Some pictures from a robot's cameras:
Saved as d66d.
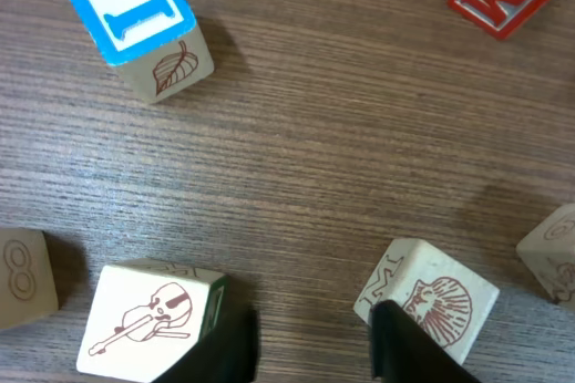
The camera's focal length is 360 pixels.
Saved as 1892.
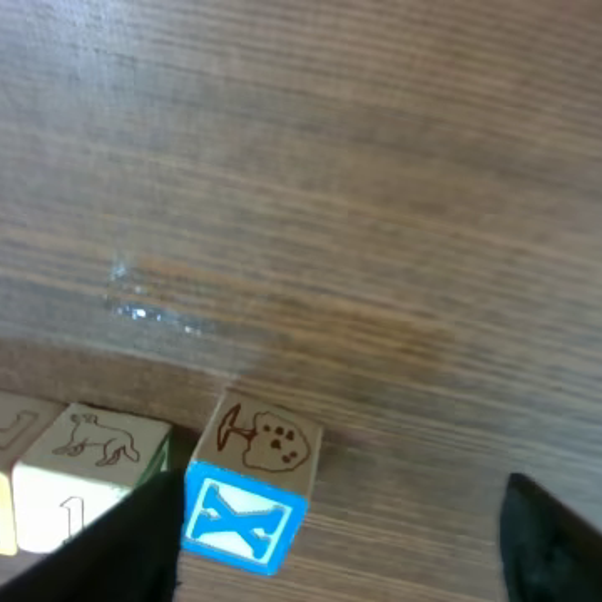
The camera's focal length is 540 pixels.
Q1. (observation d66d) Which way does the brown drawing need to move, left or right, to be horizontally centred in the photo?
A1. Left

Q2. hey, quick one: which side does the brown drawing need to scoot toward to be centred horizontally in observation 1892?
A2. Right

